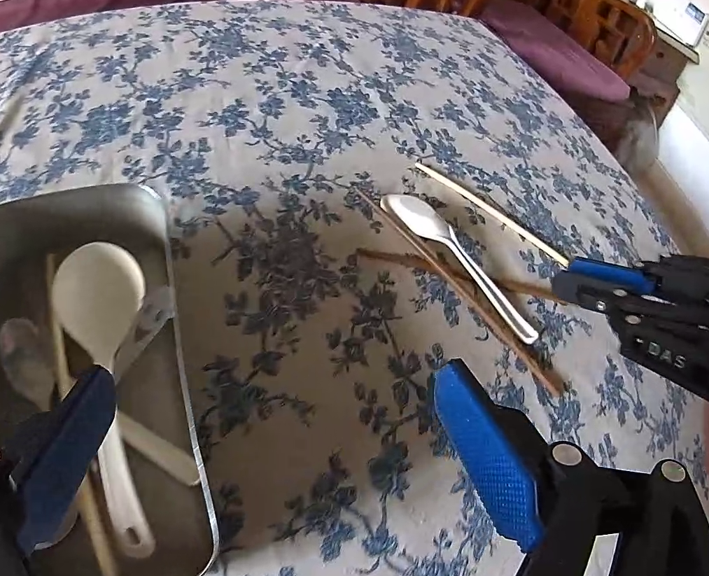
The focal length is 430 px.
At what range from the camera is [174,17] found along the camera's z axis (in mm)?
436

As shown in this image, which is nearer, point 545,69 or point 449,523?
point 449,523

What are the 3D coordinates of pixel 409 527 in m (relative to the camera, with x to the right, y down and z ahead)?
(0.035, 0.129, 0.206)

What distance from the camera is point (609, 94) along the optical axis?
934 millimetres

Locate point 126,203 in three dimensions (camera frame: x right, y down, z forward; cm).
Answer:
(-12.9, -4.7, 21.7)

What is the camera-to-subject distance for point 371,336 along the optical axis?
26.2 cm

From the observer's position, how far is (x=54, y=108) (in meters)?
0.31

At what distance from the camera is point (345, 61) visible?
0.44 meters

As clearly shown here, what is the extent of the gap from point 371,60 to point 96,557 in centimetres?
52.3

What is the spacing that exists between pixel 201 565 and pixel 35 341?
0.15m

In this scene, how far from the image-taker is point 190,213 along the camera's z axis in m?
0.28

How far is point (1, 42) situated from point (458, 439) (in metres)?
0.65

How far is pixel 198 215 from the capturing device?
27.9cm

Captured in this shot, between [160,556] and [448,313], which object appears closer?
[160,556]

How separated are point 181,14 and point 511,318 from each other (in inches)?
20.57

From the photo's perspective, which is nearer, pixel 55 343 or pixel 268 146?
pixel 55 343

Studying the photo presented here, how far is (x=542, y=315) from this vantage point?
1.001ft

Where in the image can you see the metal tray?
[169, 336]
